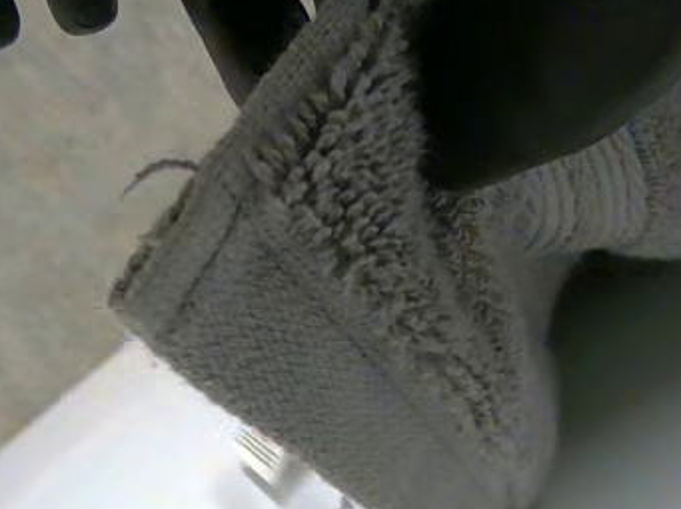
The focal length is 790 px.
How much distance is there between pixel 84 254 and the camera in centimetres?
66.7

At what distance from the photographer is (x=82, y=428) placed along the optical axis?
582 millimetres

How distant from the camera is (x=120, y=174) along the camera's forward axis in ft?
2.18

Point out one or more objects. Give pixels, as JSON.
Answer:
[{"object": "towel", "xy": [356, 346]}]

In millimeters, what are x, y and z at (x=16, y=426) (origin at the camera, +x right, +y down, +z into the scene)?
(-280, 149, 669)

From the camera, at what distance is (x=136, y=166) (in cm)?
66.9

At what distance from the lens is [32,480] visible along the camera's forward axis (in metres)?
0.56

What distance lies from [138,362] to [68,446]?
0.09 m

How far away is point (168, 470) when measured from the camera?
44.1cm

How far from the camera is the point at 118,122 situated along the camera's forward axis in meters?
0.66

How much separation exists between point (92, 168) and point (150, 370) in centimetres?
18.5

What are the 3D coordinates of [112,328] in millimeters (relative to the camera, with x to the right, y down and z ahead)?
(-201, 65, 686)

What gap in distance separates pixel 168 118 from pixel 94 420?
260 millimetres

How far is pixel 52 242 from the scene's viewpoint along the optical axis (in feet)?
2.15

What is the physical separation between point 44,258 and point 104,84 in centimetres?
15.5
